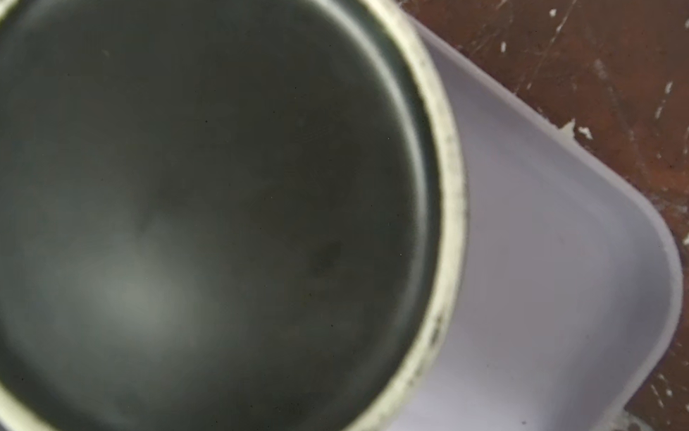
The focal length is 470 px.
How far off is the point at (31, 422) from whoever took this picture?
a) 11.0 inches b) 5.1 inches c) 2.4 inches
c) 2.4 inches

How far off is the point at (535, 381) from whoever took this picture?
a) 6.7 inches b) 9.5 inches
a) 6.7 inches

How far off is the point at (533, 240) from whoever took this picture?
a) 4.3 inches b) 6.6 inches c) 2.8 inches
b) 6.6 inches

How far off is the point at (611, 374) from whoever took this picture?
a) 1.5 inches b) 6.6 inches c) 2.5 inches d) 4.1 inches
b) 6.6 inches

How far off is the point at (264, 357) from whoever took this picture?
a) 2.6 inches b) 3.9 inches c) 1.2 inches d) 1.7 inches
a) 2.6 inches

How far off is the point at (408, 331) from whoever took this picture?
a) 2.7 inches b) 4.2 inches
a) 2.7 inches

